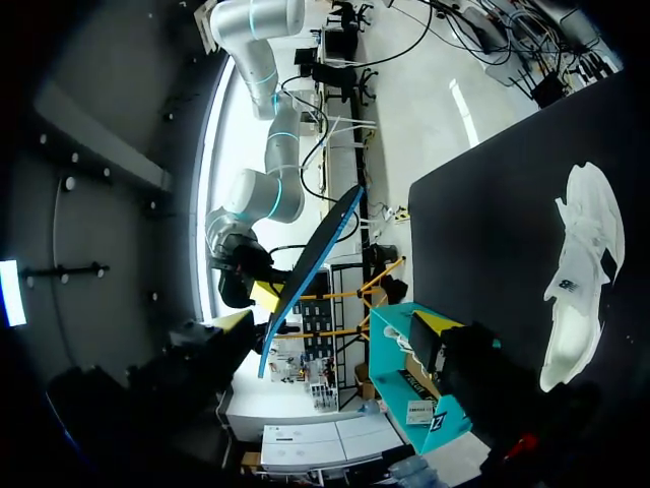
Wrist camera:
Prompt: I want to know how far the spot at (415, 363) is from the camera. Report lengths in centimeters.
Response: around 61.1 centimeters

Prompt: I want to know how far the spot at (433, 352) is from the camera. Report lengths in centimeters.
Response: around 7.3 centimeters

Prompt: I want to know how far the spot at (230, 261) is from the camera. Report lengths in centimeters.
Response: around 29.1 centimeters

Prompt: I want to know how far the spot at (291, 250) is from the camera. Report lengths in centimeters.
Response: around 306.7 centimeters

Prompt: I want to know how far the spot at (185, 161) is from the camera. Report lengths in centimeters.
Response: around 263.9 centimeters

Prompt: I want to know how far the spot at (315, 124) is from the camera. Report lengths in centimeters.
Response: around 306.9 centimeters

